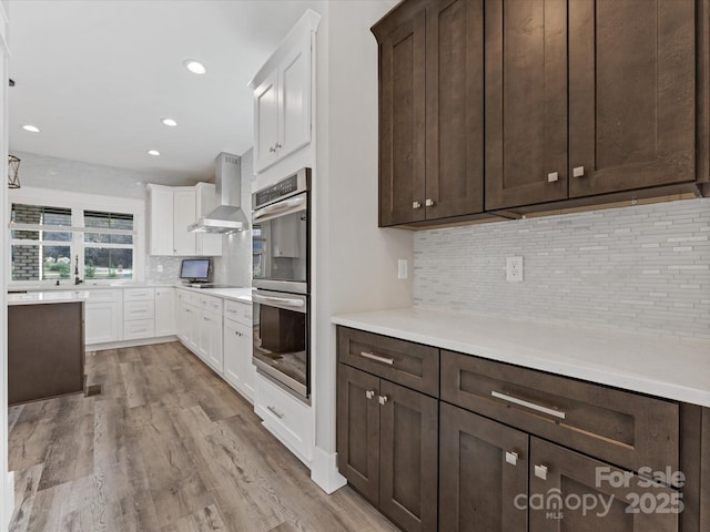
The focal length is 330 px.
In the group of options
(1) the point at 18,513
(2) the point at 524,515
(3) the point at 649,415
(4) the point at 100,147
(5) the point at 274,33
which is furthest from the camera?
(4) the point at 100,147

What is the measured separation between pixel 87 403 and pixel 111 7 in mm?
3022

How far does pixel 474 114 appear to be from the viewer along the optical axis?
144cm

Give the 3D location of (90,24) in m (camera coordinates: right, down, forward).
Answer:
(-1.78, -1.63, 2.25)

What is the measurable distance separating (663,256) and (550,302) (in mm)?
422

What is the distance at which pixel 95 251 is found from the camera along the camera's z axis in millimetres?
5254

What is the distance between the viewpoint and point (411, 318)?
65.4 inches

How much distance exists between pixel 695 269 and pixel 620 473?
31.3 inches

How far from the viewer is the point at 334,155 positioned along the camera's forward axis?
1737 mm

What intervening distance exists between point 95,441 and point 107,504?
80 cm

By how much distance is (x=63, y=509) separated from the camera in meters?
1.60

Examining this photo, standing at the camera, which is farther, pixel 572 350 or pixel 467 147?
pixel 467 147

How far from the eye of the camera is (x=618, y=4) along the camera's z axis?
1.05 meters

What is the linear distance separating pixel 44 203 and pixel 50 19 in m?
3.65

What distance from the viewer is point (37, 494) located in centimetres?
170

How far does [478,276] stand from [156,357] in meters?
4.36

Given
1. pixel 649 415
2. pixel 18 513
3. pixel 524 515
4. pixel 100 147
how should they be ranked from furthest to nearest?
pixel 100 147, pixel 18 513, pixel 524 515, pixel 649 415

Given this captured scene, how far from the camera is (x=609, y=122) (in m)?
1.07

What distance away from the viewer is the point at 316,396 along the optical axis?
1.79m

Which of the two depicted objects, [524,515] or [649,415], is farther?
[524,515]

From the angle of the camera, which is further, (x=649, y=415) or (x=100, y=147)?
(x=100, y=147)

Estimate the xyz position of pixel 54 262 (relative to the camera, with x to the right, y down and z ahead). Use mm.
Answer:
(-4436, -57, 4938)

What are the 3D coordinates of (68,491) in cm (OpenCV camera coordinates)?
(-148, 117, 173)
